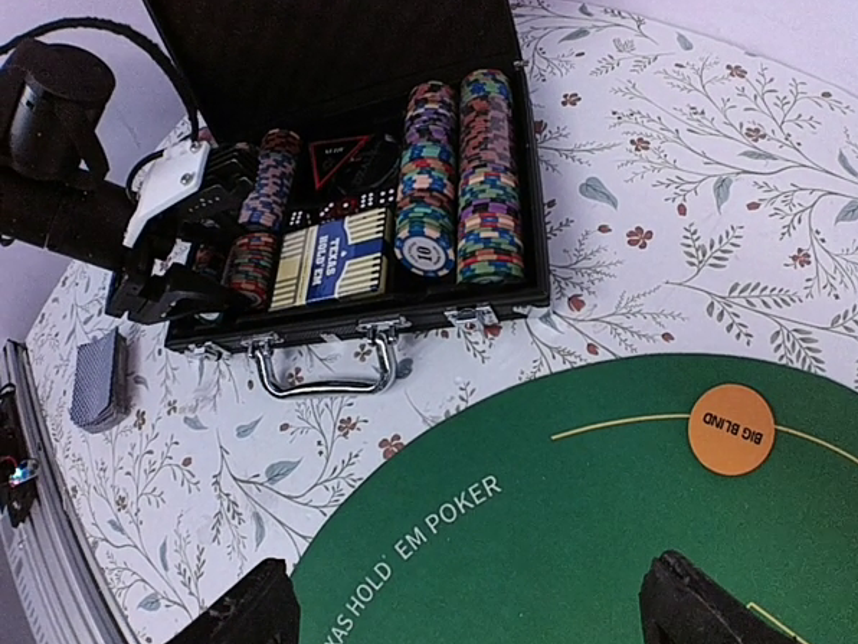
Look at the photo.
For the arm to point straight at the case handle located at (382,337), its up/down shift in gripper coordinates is 1.5 inches down.
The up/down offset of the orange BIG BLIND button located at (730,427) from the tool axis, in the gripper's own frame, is 2.1 inches down.
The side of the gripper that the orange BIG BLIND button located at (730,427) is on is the right.
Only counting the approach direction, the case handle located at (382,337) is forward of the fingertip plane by 7.8 inches.
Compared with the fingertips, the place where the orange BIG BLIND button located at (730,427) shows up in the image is higher.
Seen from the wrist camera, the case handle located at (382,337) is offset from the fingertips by 1.9 inches to the left.
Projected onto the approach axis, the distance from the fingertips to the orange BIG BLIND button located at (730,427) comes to 4.9 inches.
